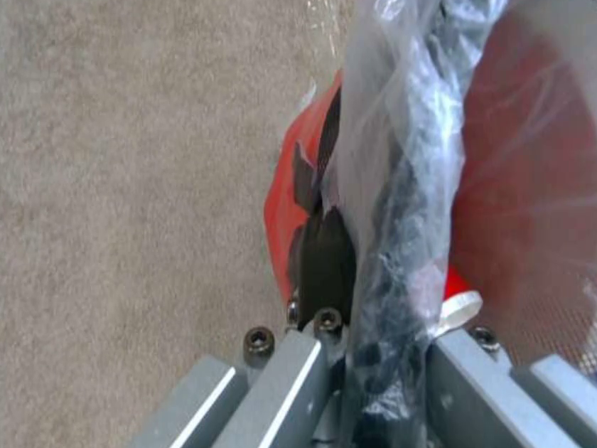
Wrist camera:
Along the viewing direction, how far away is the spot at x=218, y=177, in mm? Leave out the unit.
404
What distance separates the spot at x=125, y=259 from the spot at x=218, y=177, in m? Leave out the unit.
0.118
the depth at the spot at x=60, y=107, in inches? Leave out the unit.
14.4
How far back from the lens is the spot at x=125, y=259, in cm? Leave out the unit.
36.8
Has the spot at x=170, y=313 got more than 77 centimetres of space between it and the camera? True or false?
False.
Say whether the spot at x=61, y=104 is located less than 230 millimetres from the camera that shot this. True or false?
False.
